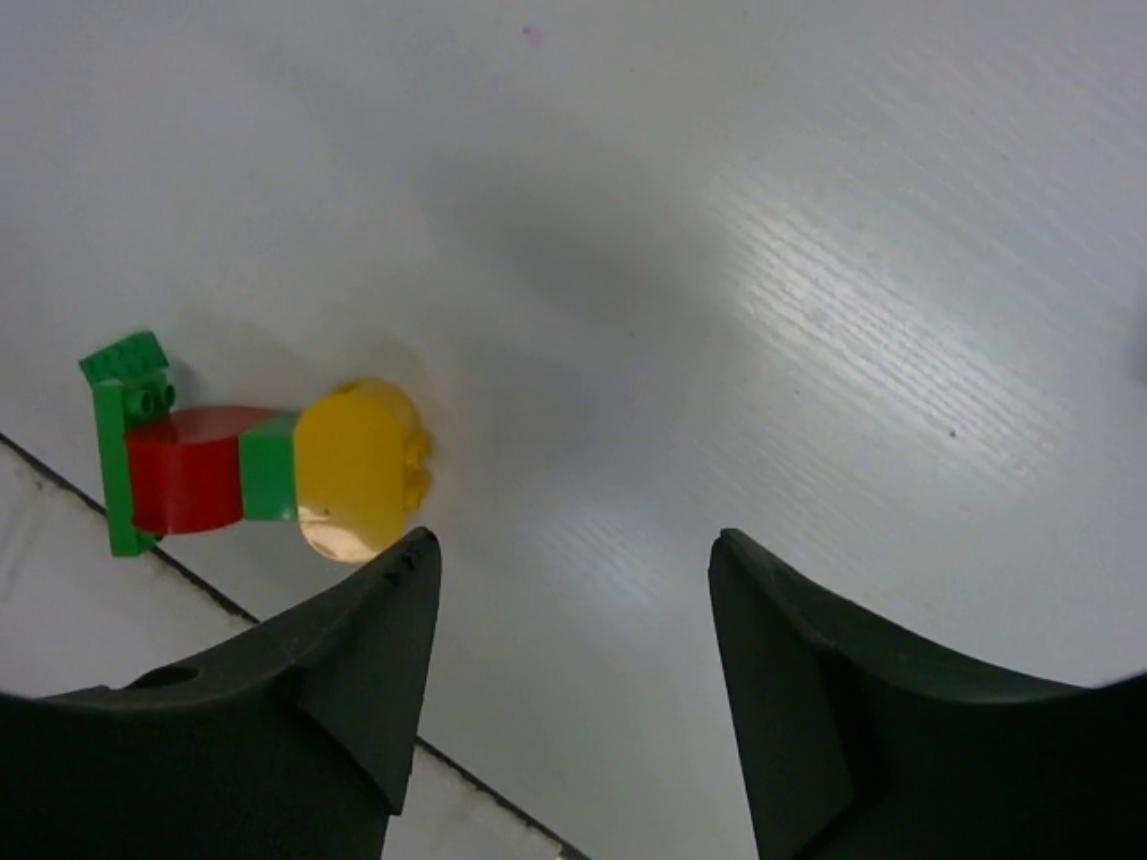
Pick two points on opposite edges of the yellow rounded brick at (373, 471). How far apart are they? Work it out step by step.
Actual size ≈ 4.4 cm
Endpoints: (296, 471), (423, 471)
Size in the image = 423 − 296 = 127 px
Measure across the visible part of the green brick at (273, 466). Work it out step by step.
Actual size ≈ 1.8 cm
Endpoints: (240, 466), (292, 467)
Size in the image = √((292 − 240)² + (467 − 466)²) = 52 px
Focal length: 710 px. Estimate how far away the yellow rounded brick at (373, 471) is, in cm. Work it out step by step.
Depth = focal length × actual size / size in the image = 710 × 4.4 / 127 = 24.6 cm
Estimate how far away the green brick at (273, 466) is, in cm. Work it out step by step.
Depth = focal length × actual size / size in the image = 710 × 1.8 / 52 = 24.6 cm
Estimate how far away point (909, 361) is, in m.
0.241
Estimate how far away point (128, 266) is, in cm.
27.8
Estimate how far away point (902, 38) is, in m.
0.219
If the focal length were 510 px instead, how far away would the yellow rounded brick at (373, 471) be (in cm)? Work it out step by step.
Depth = focal length × actual size / size in the image = 510 × 4.4 / 127 = 17.7 cm
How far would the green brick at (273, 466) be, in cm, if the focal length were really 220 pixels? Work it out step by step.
Depth = focal length × actual size / size in the image = 220 × 1.8 / 52 = 7.6 cm
